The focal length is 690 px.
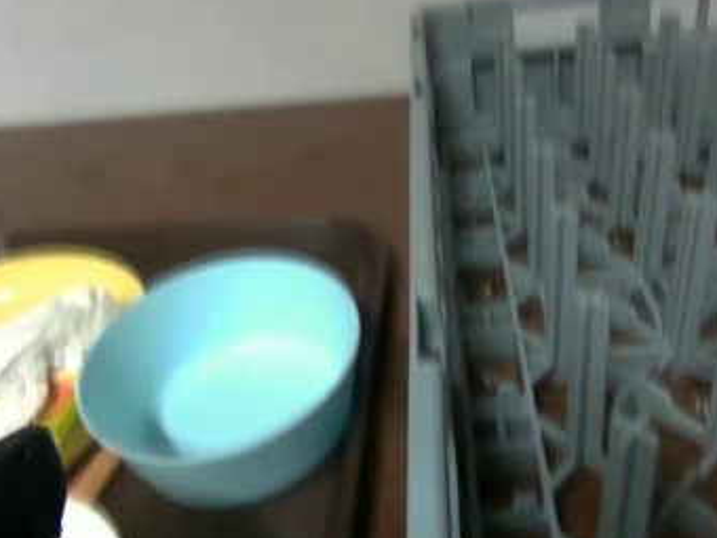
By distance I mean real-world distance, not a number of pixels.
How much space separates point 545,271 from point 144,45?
427 mm

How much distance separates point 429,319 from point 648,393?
0.390 feet

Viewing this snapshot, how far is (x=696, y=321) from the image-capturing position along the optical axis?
0.288 metres

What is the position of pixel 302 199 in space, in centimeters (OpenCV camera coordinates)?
(-3.8, -4.8, 47.4)

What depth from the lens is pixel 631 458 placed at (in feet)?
0.592

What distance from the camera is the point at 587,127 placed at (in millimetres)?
460

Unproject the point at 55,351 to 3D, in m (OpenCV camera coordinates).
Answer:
(-0.143, 0.039, 0.333)

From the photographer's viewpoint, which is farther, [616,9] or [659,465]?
[616,9]

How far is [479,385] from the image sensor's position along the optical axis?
1.028 feet

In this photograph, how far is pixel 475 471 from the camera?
270mm

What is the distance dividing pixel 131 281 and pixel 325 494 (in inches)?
6.94

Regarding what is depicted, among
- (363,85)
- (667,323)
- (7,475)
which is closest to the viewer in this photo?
(7,475)

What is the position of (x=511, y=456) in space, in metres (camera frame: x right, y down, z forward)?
(0.061, 0.074, 0.273)

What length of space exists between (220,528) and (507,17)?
1.184ft

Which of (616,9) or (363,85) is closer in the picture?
(616,9)

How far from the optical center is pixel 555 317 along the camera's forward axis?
0.292 metres

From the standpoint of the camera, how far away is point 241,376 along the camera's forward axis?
0.340 m

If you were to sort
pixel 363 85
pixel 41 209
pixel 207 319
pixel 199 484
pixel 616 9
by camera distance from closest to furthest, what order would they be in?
1. pixel 199 484
2. pixel 207 319
3. pixel 616 9
4. pixel 41 209
5. pixel 363 85

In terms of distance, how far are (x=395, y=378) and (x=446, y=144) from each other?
211 mm

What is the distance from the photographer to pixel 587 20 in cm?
47.5

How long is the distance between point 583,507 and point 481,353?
0.299ft

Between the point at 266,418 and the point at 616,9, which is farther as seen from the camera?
the point at 616,9

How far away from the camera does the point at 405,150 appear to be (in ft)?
1.670
